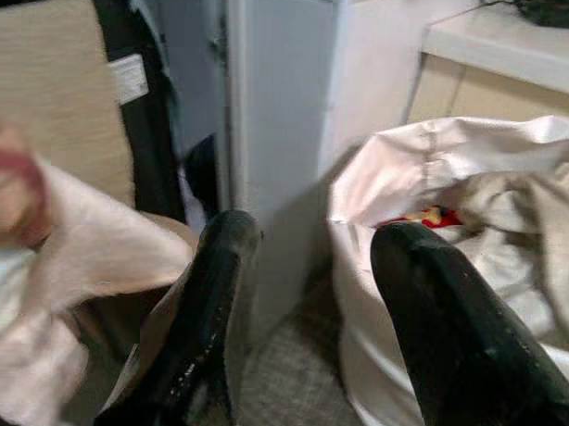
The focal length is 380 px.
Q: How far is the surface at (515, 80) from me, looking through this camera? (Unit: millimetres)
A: Approximately 470 millimetres
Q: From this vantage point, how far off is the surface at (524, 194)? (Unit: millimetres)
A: Approximately 387 millimetres
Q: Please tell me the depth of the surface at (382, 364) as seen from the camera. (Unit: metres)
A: Approximately 0.317 metres
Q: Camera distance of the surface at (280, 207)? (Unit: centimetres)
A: Approximately 54.2 centimetres
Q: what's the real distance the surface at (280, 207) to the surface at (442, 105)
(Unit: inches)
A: Approximately 11.2 inches
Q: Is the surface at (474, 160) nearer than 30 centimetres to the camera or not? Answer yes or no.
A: No
